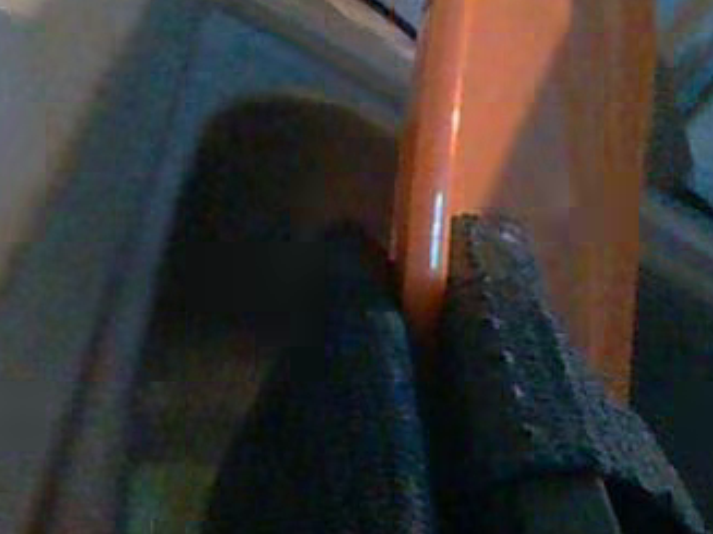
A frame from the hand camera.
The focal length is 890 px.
[request] How far off is pixel <31, 328> from whoever took this picture (centimetres)? No need to be exact.
[reply] 19
[request] ok so pixel <16, 1> and pixel <18, 360>, which one is further away from the camera in this shot
[reply] pixel <16, 1>
[request] distance pixel <258, 18> and pixel <38, 321>
In centimetres, please. No need to be exact.
[reply] 22
[request] What's the distance from my viewpoint to pixel <38, 321> (centimetres)? No need to be exact.
[reply] 19
[request] Which is closer to the camera if you compare pixel <258, 18> and pixel <46, 38>?
[reply] pixel <46, 38>
[request] Say how far pixel <18, 360> is from pixel <46, 38>. In centimetres, please. No need to be exact.
[reply] 14
